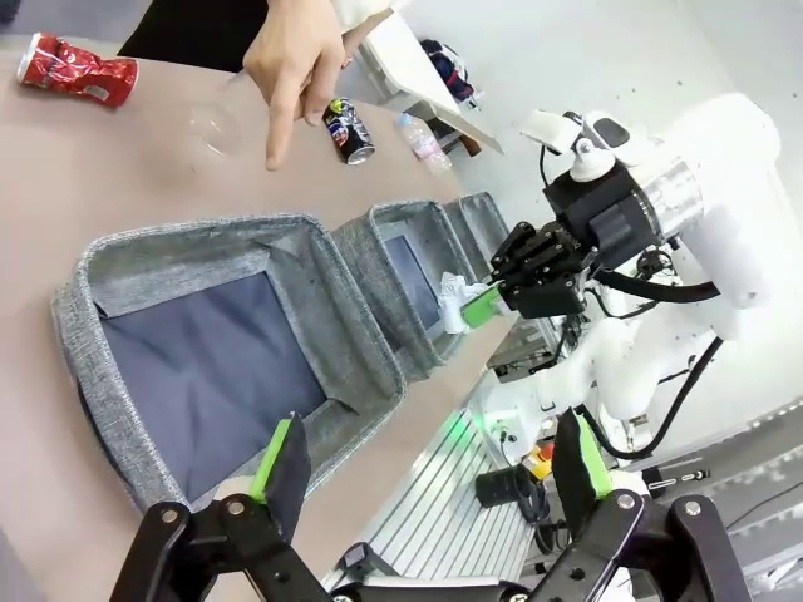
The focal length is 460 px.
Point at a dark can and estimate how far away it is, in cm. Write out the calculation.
Position in the image: (346, 128)
Opposite edges: (332, 139), (363, 123)
Span in pixels = sqrt((363 - 332)^2 + (139 - 123)^2) = 35 px
Actual span ≈ 5.7 cm
Distance from the camera = focal length * actual span / span in pixels = 460 * 5.7 / 35 = 74.9 cm
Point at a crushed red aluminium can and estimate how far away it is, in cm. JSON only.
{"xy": [57, 65], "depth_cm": 27.8}
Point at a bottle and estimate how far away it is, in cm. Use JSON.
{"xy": [419, 137], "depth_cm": 99.5}
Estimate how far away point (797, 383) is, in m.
2.850
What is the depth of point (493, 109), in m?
3.498
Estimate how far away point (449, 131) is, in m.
3.252
